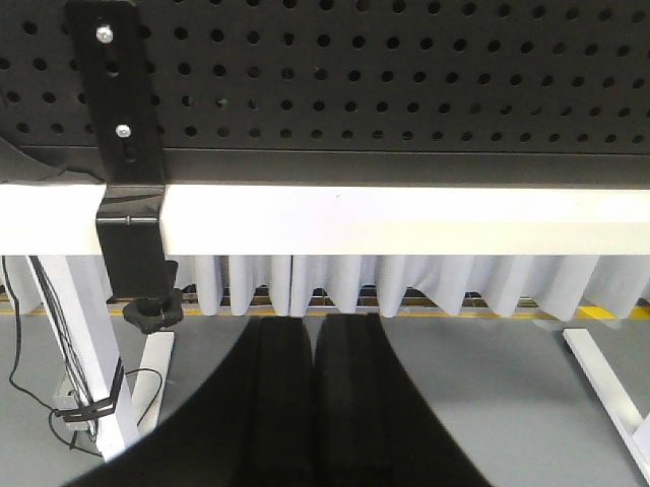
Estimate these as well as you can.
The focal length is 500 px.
### Report the depth value at point [188, 350]. Use millimetres.
1233

### Report the depth value at the black clamp bracket near [127, 152]. Use millimetres.
250

### Report the depth value at point [16, 439]. Use millimetres.
1019

### Report the depth value at point [437, 344]. Use millimetres.
1301

